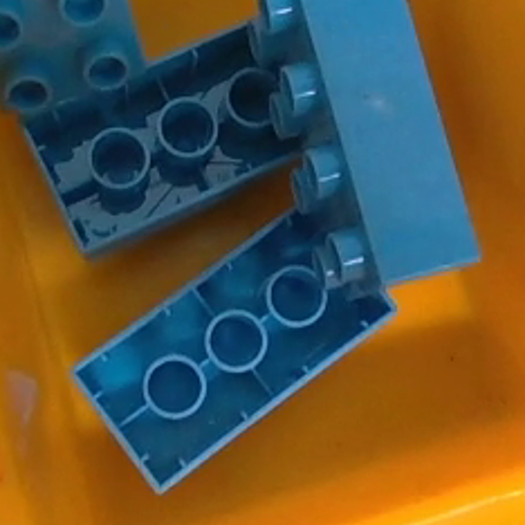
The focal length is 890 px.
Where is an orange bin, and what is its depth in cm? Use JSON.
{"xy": [508, 422], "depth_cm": 19.8}
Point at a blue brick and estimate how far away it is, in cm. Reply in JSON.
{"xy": [133, 158], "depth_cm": 18.5}
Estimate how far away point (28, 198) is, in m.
0.20
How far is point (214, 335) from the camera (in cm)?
18.4
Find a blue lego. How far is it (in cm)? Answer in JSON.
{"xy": [209, 362], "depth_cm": 18.3}
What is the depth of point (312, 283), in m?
0.18
